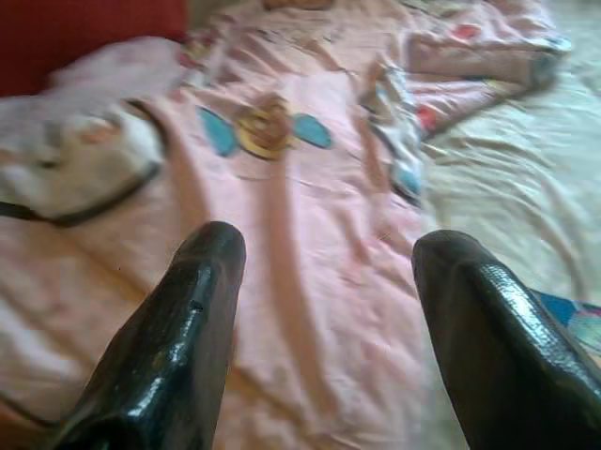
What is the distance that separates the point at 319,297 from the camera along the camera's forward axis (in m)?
0.28

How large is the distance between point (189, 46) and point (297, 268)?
1.558 feet

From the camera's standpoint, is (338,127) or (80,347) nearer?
(80,347)

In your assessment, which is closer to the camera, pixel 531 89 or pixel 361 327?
pixel 361 327

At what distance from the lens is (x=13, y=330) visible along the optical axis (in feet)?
0.74

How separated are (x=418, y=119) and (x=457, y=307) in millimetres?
422

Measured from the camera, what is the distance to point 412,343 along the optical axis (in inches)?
10.69

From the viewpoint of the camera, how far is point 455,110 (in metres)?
0.52

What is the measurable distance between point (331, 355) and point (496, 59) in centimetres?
55.9

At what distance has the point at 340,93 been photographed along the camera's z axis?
0.47m

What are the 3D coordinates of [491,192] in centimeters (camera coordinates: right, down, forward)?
(21.3, -3.7, 42.8)

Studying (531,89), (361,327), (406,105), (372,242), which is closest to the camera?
(361,327)

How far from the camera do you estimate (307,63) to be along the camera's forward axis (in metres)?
0.58

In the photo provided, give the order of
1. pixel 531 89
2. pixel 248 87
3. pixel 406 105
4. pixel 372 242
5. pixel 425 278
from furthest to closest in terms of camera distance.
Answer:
pixel 531 89, pixel 406 105, pixel 248 87, pixel 372 242, pixel 425 278

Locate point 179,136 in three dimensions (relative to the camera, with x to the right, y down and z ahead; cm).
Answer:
(-9.6, -7.0, 29.5)

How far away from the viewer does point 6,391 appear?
0.709 ft

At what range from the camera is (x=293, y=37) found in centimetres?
64.8

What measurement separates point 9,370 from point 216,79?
16.18 inches

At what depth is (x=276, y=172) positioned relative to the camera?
33.7 cm

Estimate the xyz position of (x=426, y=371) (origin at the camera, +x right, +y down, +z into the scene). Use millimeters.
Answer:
(86, 102, 262)

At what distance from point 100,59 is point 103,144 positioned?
0.712ft

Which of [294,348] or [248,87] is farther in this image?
[248,87]

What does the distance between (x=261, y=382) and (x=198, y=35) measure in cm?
58.7
